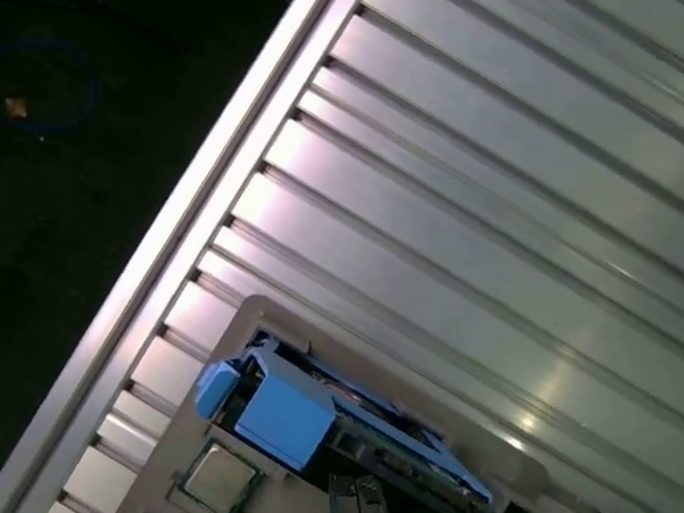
The range from the camera to pixel (222, 142) is 32.8 centimetres.
Along the camera's viewing axis, the disk located at (294, 414) is 16.5 centimetres out.
The camera sees pixel (70, 108) at a depth of 110.5 centimetres.
From the camera's viewpoint, the closer of pixel (378, 74) and pixel (146, 196) is pixel (378, 74).
Between pixel (427, 223) and pixel (106, 110), the nearer to the camera turns out to be pixel (427, 223).
As the crow flies, pixel (222, 142) to the disk located at (294, 414) is 21.1 centimetres.
The distance between the lens and pixel (479, 214) is 33.3 centimetres.
